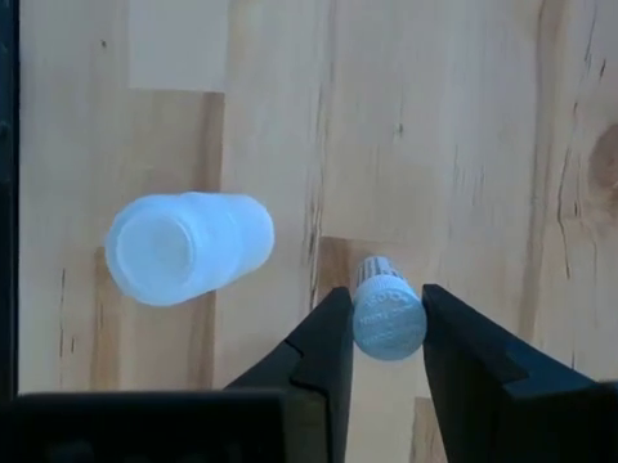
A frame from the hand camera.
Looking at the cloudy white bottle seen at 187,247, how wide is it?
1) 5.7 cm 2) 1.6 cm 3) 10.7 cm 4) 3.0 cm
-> 4
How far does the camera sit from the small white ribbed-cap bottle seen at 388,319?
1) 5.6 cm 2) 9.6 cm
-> 2
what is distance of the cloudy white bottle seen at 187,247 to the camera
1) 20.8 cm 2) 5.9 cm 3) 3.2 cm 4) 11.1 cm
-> 4
